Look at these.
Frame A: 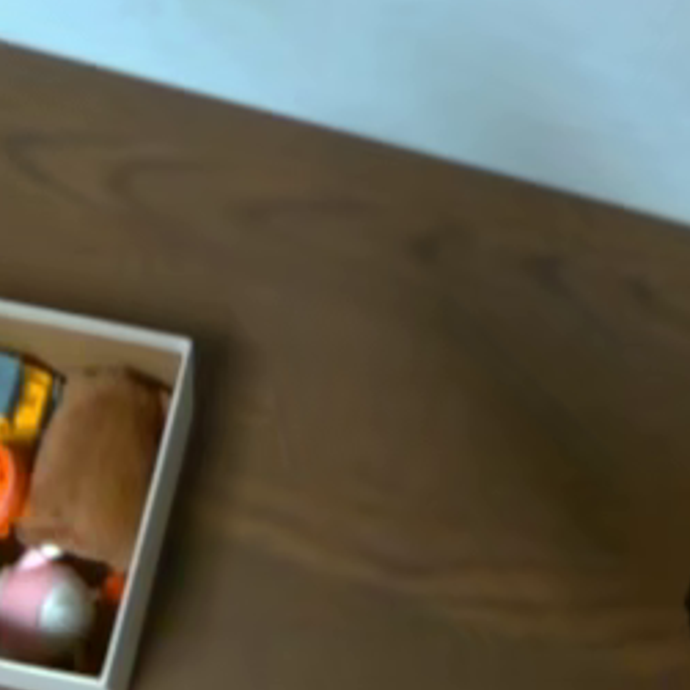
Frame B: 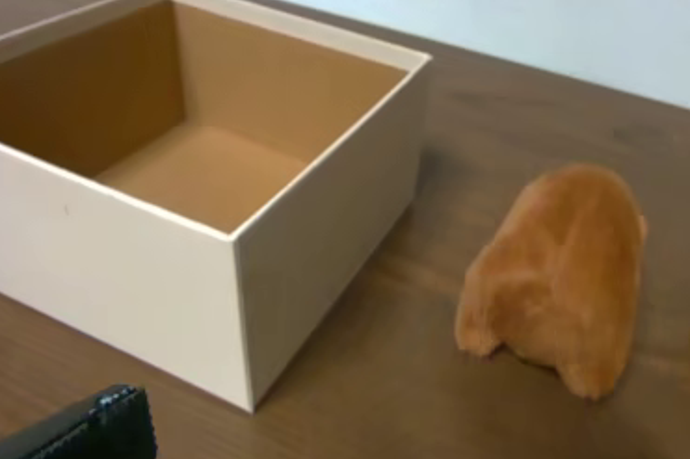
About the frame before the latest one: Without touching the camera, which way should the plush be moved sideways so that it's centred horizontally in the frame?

right

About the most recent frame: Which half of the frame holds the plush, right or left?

right

